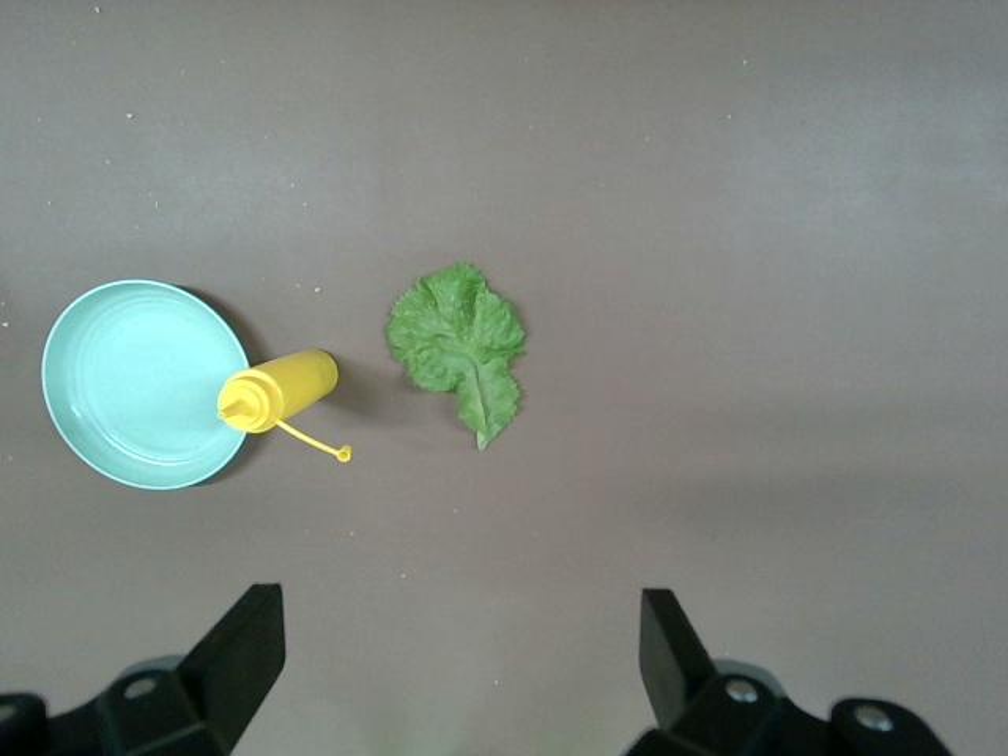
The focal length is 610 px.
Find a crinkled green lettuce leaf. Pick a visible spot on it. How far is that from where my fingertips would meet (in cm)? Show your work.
Where the fingertips would meet: pixel (467, 602), depth ≈ 16.4 cm
Crinkled green lettuce leaf: pixel (460, 348), depth ≈ 55.8 cm
Forward = object depth − fingertip depth = 55.8 − 16.4 = 39.4 cm
Right of the fingertips ≈ -3.2 cm
Down from the fingertips ≈ -8.8 cm
Distance = √(forward² + right² + down²) = √(39.4² + (-3.2)² + (-8.8)²) = 40.5 cm
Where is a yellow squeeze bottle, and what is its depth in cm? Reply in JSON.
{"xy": [281, 389], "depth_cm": 44.4}
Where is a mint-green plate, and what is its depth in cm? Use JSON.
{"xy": [134, 383], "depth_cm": 58.0}
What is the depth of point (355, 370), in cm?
57.8
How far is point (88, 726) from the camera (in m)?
0.098
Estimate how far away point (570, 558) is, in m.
0.605
